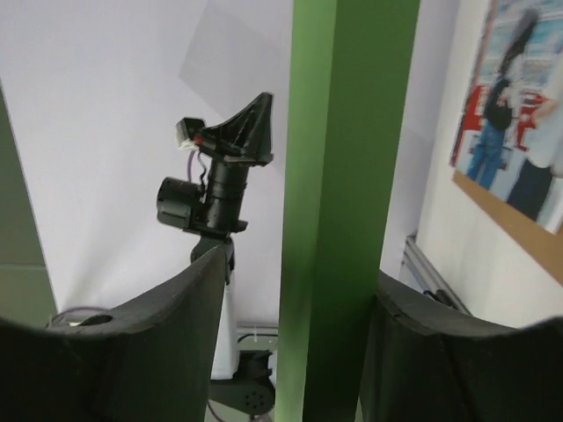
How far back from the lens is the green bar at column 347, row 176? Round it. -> about 3 inches
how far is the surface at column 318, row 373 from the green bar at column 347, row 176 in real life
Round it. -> about 2 inches
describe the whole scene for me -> Two dark gripper fingers reach in from the bottom, on either side of a long green bar that runs up through the frame. Behind it is a pale surface with a black and white robot arm on the left. On the right there's a blurry picture showing people, and a green area runs along the left edge.
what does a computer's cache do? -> It keeps recently or often used data somewhere fast so it can be reached more quickly.
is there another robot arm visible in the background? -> Yes, there's a black and white one behind the bar.
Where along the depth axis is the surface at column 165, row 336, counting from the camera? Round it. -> about 3 inches
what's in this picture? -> A gripper's dark fingers are around a long green bar, with a robot arm and a pale surface behind it.
